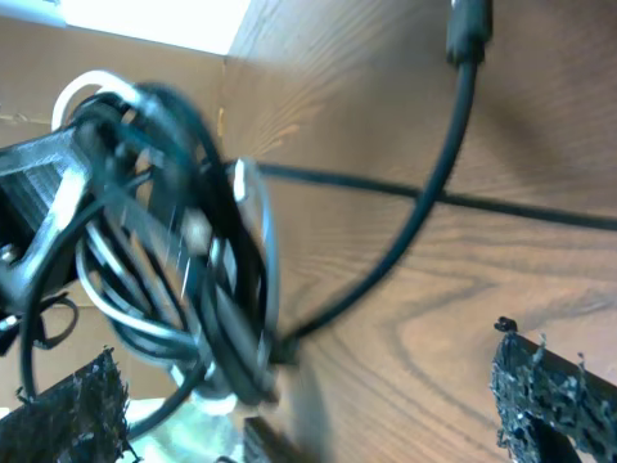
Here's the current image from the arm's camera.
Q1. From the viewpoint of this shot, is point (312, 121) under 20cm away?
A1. nope

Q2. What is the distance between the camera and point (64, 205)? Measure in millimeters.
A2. 151mm or so.

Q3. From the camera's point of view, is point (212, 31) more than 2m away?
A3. nope

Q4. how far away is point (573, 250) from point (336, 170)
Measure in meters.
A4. roughly 0.251m

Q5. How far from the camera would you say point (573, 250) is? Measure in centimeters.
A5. Estimated at 18.5cm.

